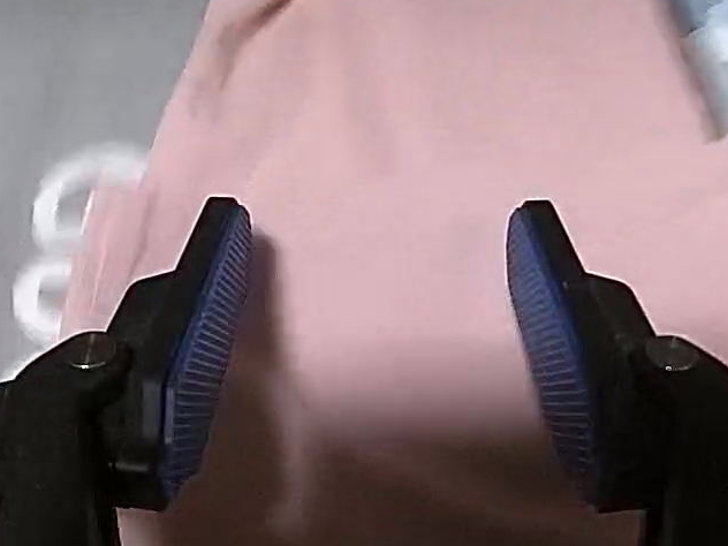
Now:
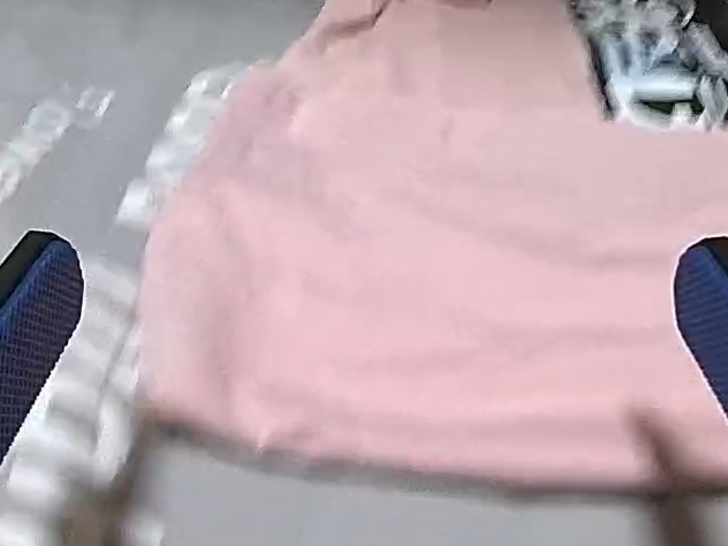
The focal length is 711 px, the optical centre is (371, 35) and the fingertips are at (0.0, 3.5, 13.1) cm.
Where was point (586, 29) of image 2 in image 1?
out of view
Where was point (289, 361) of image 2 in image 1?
out of view
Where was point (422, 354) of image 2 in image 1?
out of view
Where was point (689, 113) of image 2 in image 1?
out of view
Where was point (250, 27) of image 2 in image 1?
[117, 32]
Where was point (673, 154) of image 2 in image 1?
out of view
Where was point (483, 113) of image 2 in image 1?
[514, 169]
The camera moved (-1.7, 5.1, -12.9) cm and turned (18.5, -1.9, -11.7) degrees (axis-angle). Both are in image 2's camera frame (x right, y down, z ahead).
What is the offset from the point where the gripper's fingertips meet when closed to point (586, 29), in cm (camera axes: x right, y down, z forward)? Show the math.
In image 1: out of view, so can't triangulate
Depth ≈ 33.6 cm
Right of the camera ≈ 10.5 cm
Down from the camera ≈ -0.3 cm
Offset = (right, down, depth) − fingertips = (10.5, -0.3, 33.6) − (0.0, 3.5, 13.1) = (10.5, -3.8, 20.5) cm
If I closed now, would that point be between the fingertips? no
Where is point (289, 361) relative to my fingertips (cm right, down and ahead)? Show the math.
In image 1: out of view, so can't triangulate
Depth ≈ 15.0 cm
Right of the camera ≈ -1.9 cm
Down from the camera ≈ 7.4 cm
Offset = (right, down, depth) − fingertips = (-1.9, 7.4, 15.0) − (0.0, 3.5, 13.1) = (-1.9, 3.9, 1.9) cm
If I closed now, would that point be between the fingertips? no
